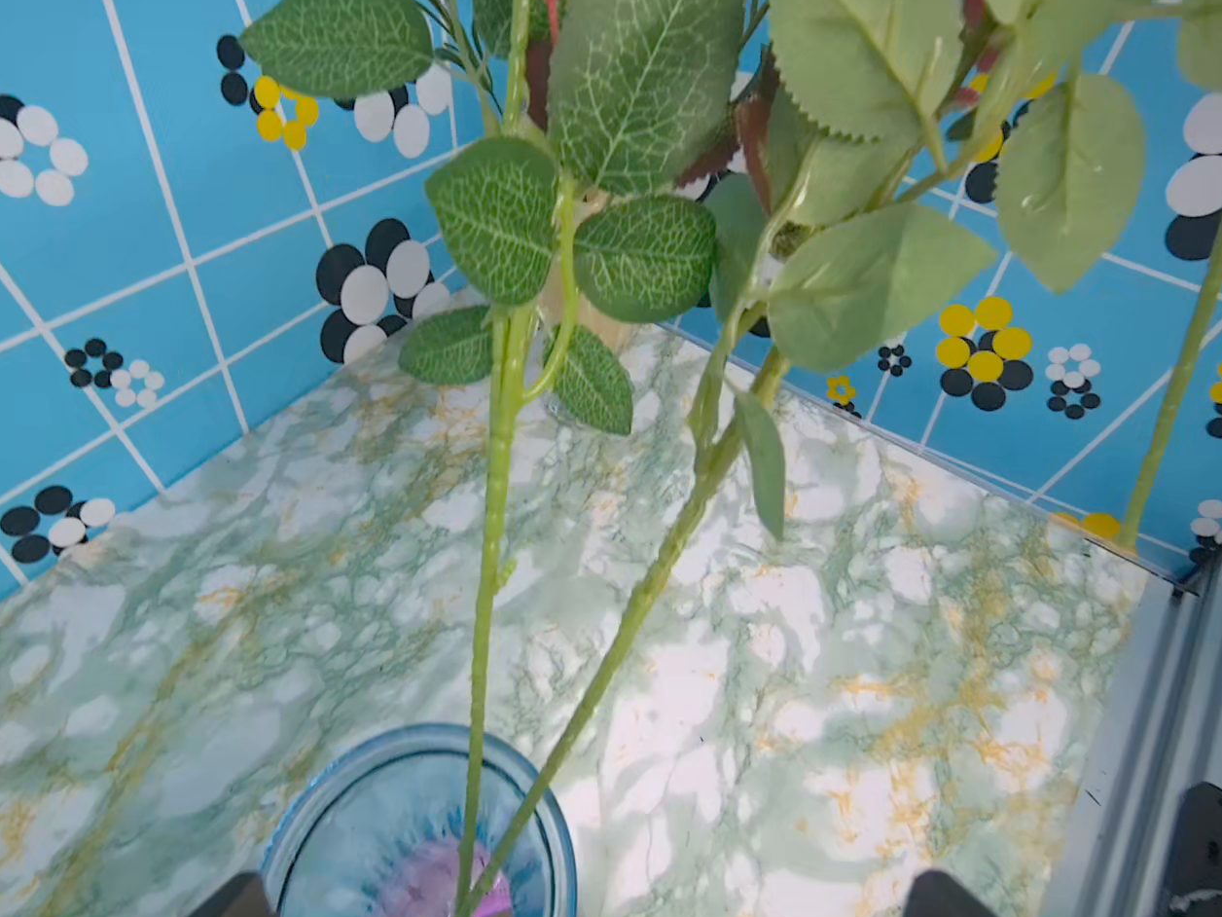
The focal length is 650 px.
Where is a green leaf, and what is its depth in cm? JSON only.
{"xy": [495, 189], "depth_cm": 13.1}
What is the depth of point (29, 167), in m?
0.419
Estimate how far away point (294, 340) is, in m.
0.636
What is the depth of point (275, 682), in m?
0.480
